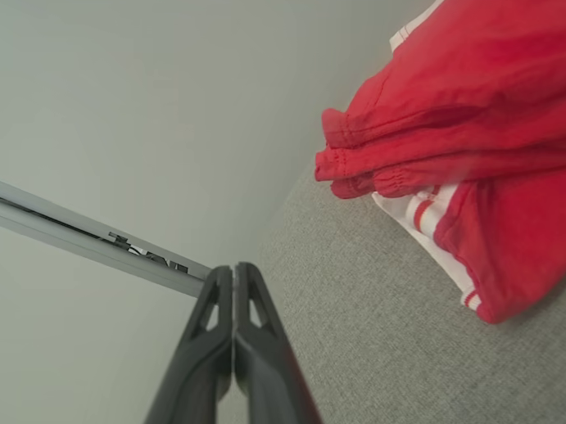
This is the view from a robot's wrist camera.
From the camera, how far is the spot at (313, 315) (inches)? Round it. The depth is 12 inches.
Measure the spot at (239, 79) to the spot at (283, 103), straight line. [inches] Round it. My estimate is 3 inches.
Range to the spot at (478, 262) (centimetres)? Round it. Roughly 18 centimetres.
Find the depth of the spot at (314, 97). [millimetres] It's roughly 668 millimetres from the lens.
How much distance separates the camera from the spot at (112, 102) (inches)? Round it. It's 23 inches away.
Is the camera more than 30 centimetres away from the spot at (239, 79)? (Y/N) Y
